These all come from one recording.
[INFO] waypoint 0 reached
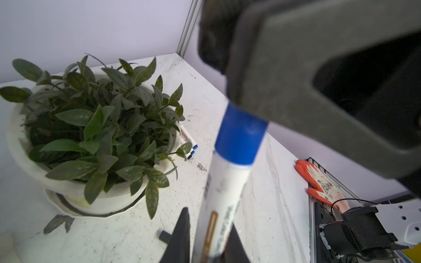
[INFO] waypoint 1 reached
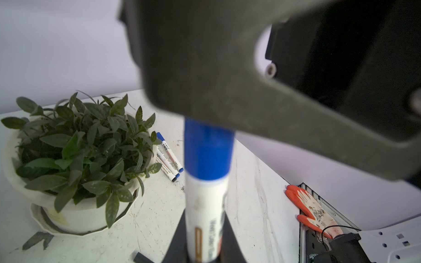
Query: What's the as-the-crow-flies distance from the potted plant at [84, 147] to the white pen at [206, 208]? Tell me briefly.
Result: It comes to 17.5cm.
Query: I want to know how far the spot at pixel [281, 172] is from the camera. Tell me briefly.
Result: Approximately 68.7cm.
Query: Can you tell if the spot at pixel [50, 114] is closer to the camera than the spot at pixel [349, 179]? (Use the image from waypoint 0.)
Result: Yes
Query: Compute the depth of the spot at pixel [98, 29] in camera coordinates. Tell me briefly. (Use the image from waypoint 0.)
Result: The depth is 36.7cm.
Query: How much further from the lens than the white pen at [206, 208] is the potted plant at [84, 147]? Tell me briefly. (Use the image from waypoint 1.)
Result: The gap is 11.2cm.
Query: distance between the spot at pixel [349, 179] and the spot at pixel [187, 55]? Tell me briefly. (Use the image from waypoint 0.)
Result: It's about 83.9cm.
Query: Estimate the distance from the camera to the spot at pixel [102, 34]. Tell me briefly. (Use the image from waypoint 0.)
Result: Roughly 37.9cm.
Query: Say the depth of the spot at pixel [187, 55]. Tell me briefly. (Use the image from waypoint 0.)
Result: Looks like 68.8cm.
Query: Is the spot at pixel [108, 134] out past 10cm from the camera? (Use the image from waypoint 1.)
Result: Yes
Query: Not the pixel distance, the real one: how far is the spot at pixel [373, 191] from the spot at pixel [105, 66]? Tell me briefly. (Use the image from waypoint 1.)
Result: approx 97.4cm
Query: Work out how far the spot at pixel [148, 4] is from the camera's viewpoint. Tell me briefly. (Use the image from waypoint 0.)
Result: I'd estimate 43.2cm.
